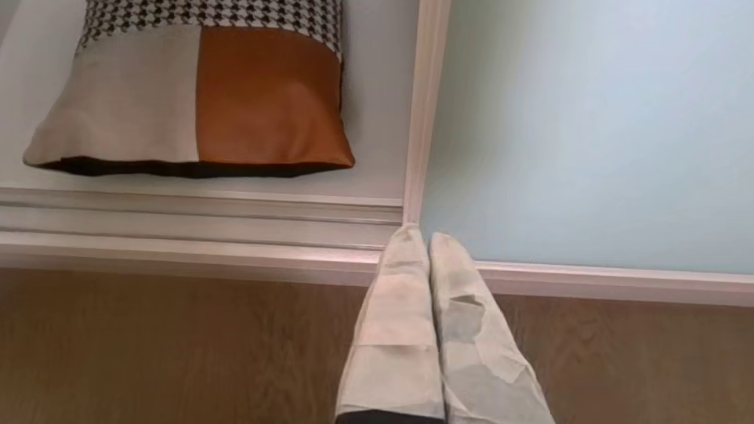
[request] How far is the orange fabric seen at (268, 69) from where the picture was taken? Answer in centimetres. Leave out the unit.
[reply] 68.4
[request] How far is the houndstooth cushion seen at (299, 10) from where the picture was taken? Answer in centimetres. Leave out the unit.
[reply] 73.0
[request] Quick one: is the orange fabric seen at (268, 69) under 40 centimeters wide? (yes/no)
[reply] yes
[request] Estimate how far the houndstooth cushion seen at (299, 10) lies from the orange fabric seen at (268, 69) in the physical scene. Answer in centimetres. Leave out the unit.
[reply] 12.0
